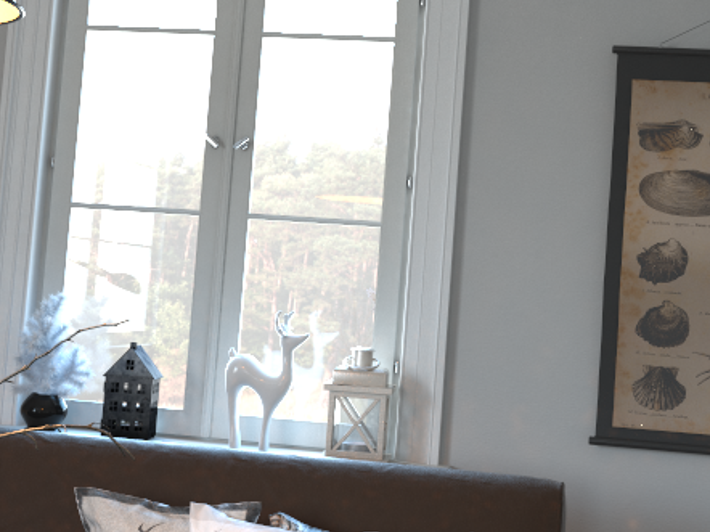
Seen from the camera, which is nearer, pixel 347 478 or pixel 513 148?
pixel 347 478

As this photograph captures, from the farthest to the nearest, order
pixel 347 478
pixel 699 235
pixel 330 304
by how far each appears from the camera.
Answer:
1. pixel 330 304
2. pixel 699 235
3. pixel 347 478

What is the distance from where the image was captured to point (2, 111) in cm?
440

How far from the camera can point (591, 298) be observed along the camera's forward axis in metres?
4.08

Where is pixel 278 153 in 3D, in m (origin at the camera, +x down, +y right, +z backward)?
(-0.34, -0.23, -4.32)

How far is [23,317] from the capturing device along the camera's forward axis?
4398mm

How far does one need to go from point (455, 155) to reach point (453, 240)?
0.81 ft

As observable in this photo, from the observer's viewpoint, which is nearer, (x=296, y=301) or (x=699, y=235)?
(x=699, y=235)

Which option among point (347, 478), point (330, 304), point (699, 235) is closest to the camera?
point (347, 478)

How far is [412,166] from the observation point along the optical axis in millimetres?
4248

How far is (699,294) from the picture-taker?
397cm

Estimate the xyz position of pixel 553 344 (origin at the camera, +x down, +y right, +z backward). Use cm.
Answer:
(22, 57, -409)

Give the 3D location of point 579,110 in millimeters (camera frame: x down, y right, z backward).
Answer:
(-452, 650, -4096)

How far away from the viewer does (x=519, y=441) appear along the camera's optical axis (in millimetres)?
4103

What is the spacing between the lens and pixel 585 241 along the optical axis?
4.08 metres

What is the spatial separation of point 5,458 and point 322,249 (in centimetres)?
111

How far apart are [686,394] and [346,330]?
1.01 meters

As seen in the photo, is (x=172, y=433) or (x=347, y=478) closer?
(x=347, y=478)

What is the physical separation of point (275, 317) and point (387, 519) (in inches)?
29.8

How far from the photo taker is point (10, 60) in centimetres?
441

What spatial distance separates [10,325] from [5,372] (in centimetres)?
14

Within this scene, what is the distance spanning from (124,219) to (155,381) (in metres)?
0.53

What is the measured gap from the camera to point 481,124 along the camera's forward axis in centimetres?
415
